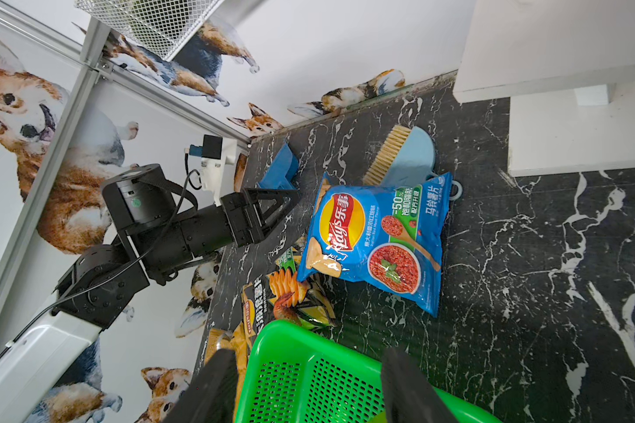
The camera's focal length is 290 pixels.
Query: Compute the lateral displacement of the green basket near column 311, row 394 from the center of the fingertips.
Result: Right by 0.1 cm
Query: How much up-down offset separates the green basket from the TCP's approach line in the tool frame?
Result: Down by 38.8 cm
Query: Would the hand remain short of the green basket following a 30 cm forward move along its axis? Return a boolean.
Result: False
